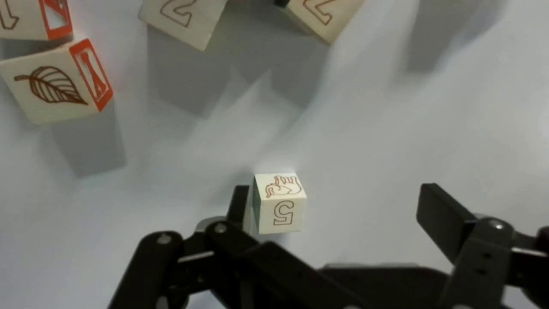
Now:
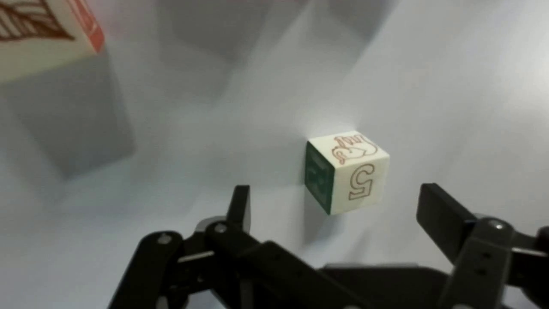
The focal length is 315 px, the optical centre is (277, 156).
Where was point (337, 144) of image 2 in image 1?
[273, 181]
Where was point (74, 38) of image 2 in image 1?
[88, 104]
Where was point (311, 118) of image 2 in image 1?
[258, 159]
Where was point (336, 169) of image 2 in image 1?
[262, 200]
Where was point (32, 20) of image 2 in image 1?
[66, 93]
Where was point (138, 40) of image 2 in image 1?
[136, 96]
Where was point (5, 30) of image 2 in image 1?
[51, 97]
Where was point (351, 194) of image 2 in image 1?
[275, 221]
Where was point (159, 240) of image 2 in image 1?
on the gripper
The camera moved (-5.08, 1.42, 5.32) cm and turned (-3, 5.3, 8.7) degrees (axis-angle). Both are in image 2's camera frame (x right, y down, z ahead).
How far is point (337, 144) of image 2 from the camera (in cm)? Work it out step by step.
In image 1: (273, 181)
Lens distortion: small
Corrected for the turn = (273, 181) rotated by (3, -5.3, -8.7) degrees = (246, 167)
Parallax in x = 246 − 337 = -91 px
Pixels from centre = 246 − 277 = -31 px
Depth = (focal length × move right − pixels from centre × move ahead) / parallax = (315 × (-5.08) − (-31) × 5.32) / (-91) = (-1600.2 − (-164.92)) / (-91) = -1435.28 / (-91) = 15.8 cm
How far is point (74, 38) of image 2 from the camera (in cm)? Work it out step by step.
In image 1: (88, 104)
Lens distortion: small
Corrected for the turn = (88, 104) rotated by (3, -5.3, -8.7) degrees = (37, 117)
Parallax in y = 117 − 38 = 79 px
Pixels from centre = 117 − 156 = -39 px
Depth = (focal length × move down − pixels from centre × move ahead) / parallax = (315 × 1.42 − (-39) × 5.32) / 79 = (447.3 − (-207.48)) / 79 = 654.78 / 79 = 8.3 cm
